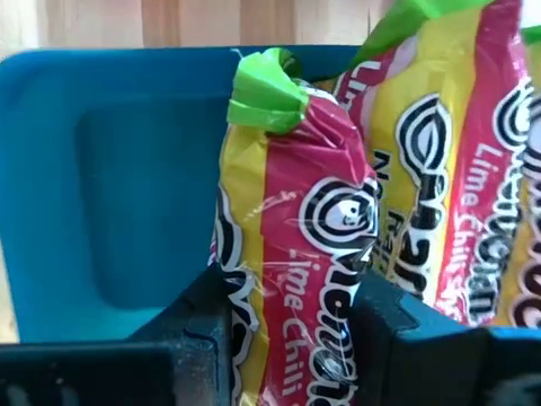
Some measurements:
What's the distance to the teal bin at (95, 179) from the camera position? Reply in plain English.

About 17.0 cm.

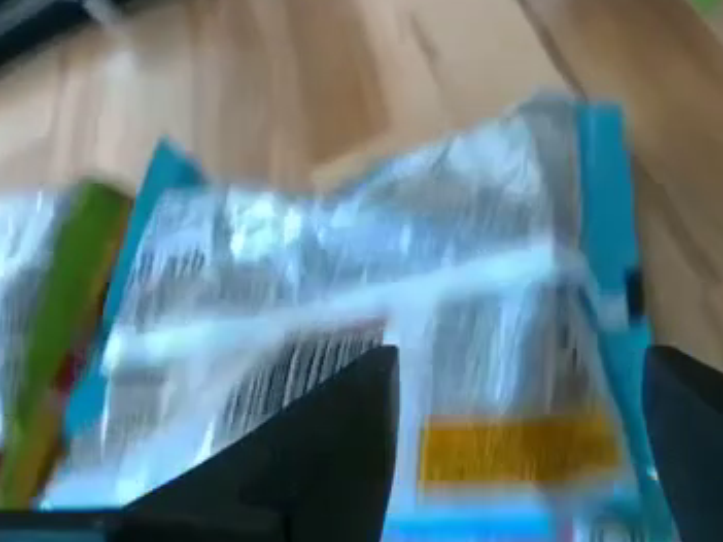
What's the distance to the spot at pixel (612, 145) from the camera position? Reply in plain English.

About 15.6 cm.

